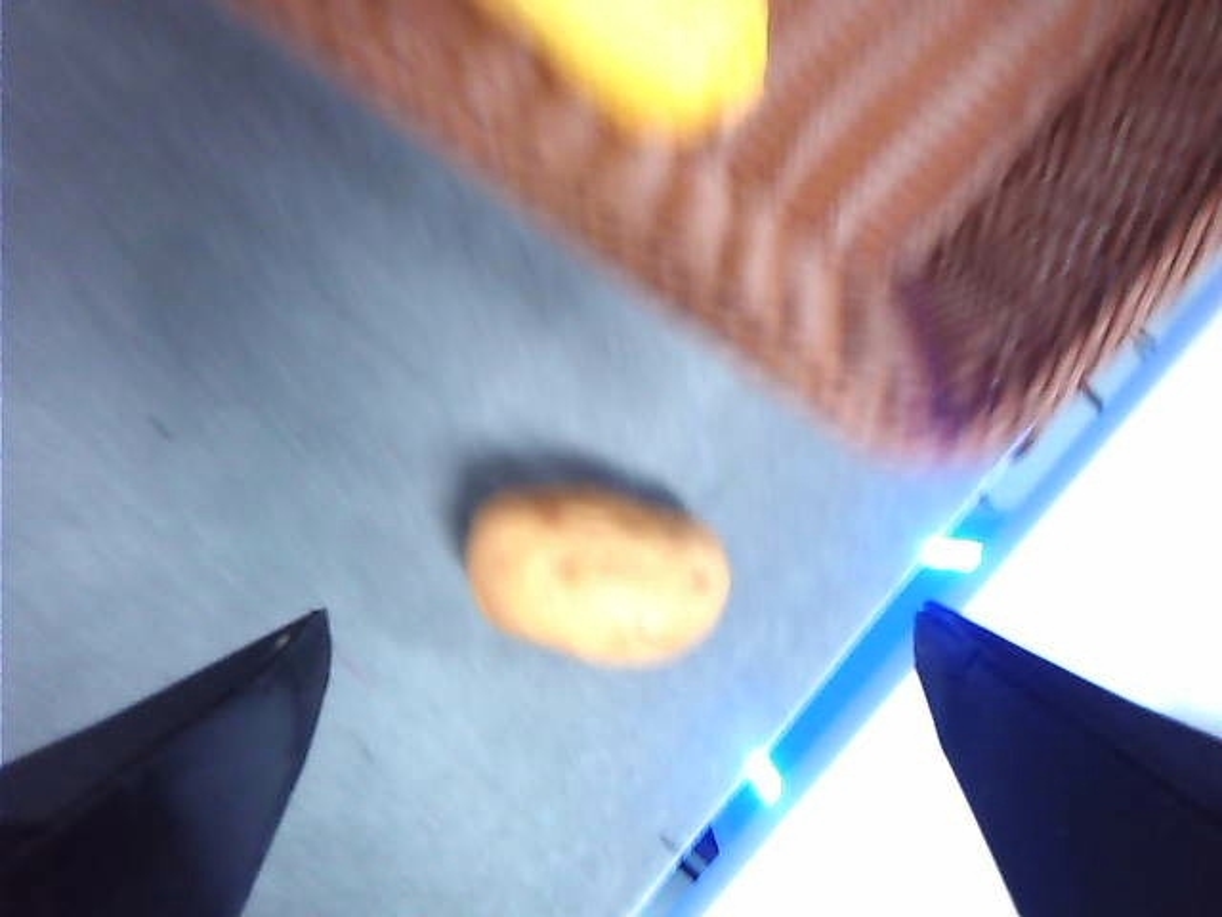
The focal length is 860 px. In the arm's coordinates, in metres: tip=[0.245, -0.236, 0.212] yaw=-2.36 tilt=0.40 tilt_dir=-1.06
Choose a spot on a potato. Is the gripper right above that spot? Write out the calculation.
Potato: at (596, 575)
Going straight down, the gripper lands at: (573, 553)
Error right in the picture ≈ 0.007 m
Error up in the picture ≈ -0.007 m
Picture right, in the arm's axes = (cos(yaw), sin(yaw)) = (cos(-2.36), sin(-2.36)) = (-0.710, -0.704)
Picture up, in the arm's axes = (-sin(yaw), cos(yaw)) = (0.704, -0.710)
Move = error right * picture right + error up * picture up = 0.007 * (-0.710, -0.704) + (-0.007) * (0.704, -0.710) = (-0.010, 0.000) m
Target = tip + move = (0.245, -0.236) + (-0.010, 0.000) = (0.235, -0.236) m
Distance to move = sqrt((-0.010)^2 + 0.000^2) = 0.010 m
Lined up (within 0.02 m)? 0.010 < 0.02, so yes
